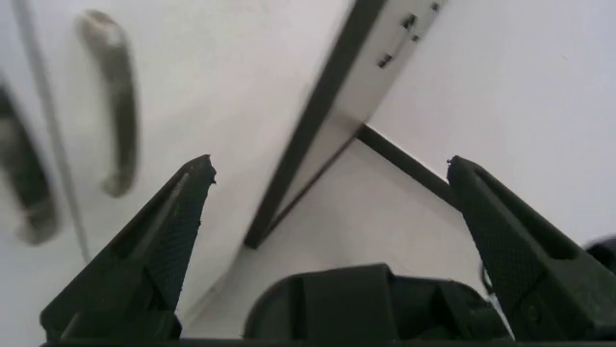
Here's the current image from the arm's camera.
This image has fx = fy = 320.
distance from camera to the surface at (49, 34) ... 3.9 in
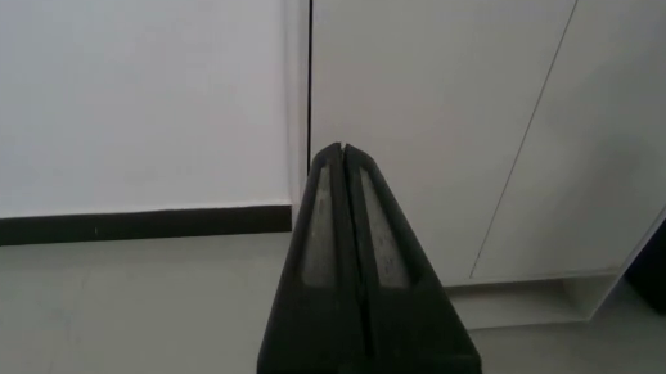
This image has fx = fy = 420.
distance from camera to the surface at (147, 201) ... 29.6 in
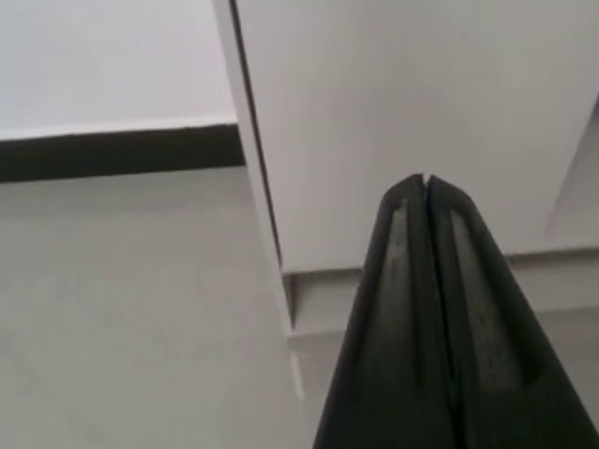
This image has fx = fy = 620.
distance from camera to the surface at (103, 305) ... 27.6 in
